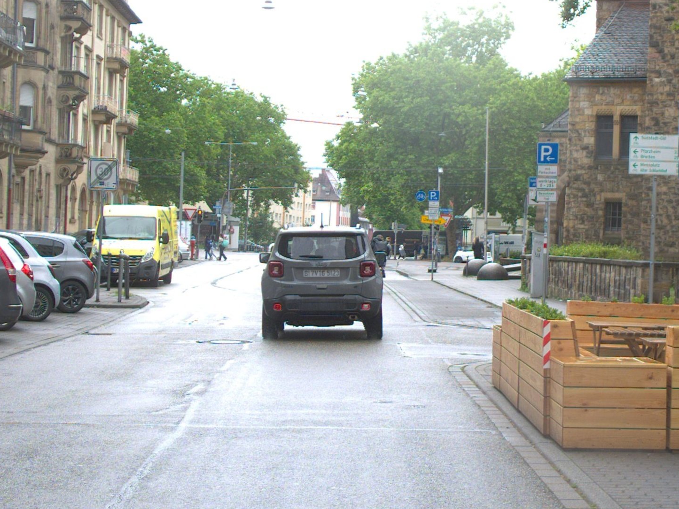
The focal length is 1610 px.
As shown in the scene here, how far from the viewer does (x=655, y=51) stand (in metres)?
53.7

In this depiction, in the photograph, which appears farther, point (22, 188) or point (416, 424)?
point (22, 188)

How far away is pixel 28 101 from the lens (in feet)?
229

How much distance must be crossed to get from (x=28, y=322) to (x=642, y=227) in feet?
109

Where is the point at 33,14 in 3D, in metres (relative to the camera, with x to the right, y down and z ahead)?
(-13.37, -10.39, 70.11)

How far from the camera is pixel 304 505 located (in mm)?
9326

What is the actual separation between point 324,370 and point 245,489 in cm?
854

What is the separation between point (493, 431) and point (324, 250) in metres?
9.95

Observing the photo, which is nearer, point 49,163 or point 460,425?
point 460,425

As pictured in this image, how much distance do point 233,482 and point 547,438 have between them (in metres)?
3.18

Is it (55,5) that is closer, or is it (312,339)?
(312,339)

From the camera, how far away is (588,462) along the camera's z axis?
1128 centimetres

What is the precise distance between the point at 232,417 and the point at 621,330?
153 inches

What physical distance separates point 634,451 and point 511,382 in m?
4.30

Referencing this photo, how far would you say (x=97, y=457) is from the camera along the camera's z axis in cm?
1132

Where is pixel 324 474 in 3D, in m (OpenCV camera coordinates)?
(-0.10, 1.46, 10.75)

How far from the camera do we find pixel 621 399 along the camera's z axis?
37.6 ft

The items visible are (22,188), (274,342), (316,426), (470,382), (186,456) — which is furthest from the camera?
(22,188)

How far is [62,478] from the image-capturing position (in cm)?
1019

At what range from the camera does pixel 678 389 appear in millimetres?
11444

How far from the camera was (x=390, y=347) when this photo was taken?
2240 cm

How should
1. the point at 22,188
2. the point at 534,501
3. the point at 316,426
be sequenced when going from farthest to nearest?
1. the point at 22,188
2. the point at 316,426
3. the point at 534,501

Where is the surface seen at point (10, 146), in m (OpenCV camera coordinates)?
(-12.47, -4.09, 60.91)
